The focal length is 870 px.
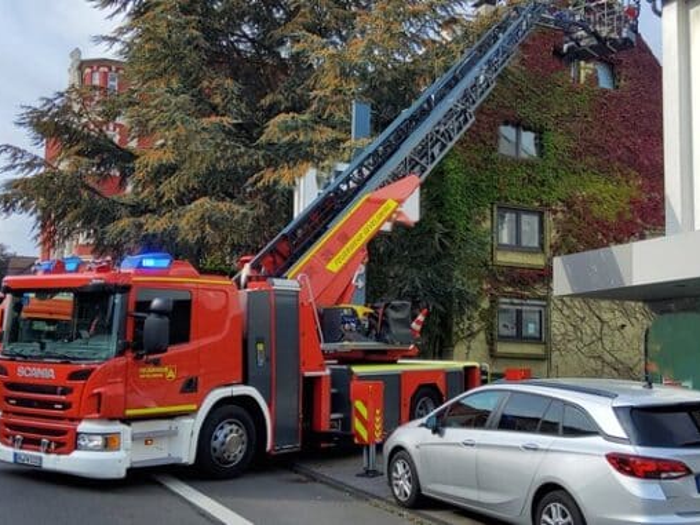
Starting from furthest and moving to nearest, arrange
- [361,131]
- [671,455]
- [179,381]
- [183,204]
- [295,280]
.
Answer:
[183,204], [361,131], [295,280], [179,381], [671,455]

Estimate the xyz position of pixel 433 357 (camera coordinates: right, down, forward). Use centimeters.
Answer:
(240, 273, 2510)

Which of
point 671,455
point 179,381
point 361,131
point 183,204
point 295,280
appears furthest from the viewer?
point 183,204

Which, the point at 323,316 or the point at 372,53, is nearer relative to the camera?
the point at 323,316

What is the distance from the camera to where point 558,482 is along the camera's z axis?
719cm

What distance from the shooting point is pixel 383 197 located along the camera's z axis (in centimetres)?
1451

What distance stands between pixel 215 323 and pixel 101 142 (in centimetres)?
1521

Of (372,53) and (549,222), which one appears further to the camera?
(549,222)

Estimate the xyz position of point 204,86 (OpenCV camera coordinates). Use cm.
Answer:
(-388, -471, 2327)

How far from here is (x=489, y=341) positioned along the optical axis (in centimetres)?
2511

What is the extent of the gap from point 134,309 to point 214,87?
14.2m

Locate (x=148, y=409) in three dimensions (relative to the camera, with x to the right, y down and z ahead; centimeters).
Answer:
(-233, 170, 1008)

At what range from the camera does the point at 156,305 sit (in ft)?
32.5

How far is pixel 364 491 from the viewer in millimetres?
10305

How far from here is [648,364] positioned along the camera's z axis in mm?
17300

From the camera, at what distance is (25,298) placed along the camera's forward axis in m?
10.5

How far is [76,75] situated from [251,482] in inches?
2313

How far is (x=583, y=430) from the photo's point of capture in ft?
23.6

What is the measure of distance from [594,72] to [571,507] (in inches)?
934

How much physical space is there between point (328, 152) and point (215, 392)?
10.6m

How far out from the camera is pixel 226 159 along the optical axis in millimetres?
21553

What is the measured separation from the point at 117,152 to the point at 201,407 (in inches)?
622

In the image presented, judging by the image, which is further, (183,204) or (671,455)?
(183,204)
